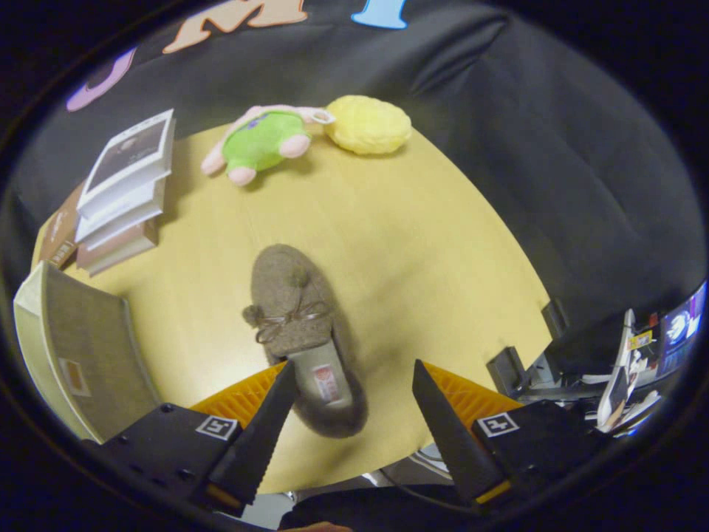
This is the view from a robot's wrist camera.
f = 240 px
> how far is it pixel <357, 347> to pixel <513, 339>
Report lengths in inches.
approx. 9.6 inches
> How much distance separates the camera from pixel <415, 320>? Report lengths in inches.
approx. 11.5 inches
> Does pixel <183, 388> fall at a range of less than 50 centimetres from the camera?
yes
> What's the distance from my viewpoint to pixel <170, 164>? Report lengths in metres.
approx. 0.252 metres
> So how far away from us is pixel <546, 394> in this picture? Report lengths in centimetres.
approx. 66.4 centimetres
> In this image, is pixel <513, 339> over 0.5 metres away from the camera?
no
